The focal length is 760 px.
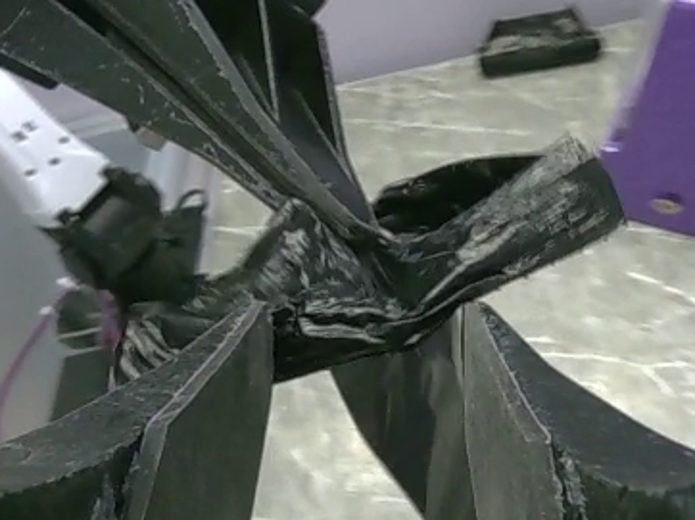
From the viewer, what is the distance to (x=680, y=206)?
0.572 meters

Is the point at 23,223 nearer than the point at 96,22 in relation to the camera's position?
No

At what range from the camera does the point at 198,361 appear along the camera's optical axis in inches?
4.35

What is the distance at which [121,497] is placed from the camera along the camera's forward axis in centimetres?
7.2

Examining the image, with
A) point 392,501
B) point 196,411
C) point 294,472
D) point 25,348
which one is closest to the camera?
point 196,411

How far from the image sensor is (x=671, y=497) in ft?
0.136

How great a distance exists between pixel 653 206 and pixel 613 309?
9.2cm

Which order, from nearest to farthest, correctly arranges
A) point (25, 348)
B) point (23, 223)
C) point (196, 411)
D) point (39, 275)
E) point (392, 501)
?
1. point (196, 411)
2. point (392, 501)
3. point (25, 348)
4. point (39, 275)
5. point (23, 223)

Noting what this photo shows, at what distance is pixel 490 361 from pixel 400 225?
3.36 inches

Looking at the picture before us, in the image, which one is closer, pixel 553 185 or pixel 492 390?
pixel 492 390

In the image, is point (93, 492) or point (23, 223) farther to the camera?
point (23, 223)

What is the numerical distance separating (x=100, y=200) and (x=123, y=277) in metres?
0.075

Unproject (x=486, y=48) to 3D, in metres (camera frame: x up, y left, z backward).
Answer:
(0.216, -0.142, -0.755)

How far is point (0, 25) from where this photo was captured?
0.175m

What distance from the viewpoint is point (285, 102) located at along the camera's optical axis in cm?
20.2

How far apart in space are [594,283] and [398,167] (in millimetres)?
228

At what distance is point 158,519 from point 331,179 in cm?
11.7

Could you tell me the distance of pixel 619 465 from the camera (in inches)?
2.78

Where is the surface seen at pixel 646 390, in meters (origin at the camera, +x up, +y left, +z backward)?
(-0.092, -0.211, -0.524)

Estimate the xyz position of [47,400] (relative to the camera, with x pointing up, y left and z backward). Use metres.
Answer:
(-0.121, 0.259, -0.672)

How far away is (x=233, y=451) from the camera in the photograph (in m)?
0.114

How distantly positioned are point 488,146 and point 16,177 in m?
0.408

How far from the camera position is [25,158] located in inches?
21.81
